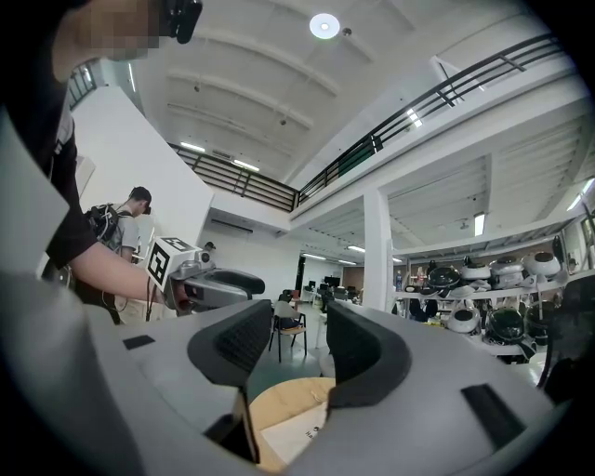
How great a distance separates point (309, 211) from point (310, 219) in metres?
0.24

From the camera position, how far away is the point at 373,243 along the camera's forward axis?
145.9cm

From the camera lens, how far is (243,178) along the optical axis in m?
3.29

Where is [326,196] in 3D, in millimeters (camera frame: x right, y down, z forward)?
(462, -640, 2403)

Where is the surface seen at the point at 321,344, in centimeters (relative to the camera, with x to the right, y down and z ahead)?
(40.9, 217.6, 233.6)

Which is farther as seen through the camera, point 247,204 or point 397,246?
point 397,246

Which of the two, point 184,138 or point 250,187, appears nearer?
point 250,187

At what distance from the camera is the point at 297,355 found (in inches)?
69.52

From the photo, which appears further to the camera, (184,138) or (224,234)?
(184,138)

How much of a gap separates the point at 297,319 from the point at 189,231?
1975 millimetres

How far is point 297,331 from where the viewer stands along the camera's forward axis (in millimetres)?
1726

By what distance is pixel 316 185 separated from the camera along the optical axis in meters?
3.41

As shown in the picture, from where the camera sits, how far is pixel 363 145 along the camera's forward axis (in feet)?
7.12

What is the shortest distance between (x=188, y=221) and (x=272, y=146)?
4800 millimetres

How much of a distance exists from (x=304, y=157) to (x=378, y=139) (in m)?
2.68

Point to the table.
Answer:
(284, 403)

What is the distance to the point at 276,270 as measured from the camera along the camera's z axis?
4318 mm

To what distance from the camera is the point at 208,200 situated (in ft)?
4.86
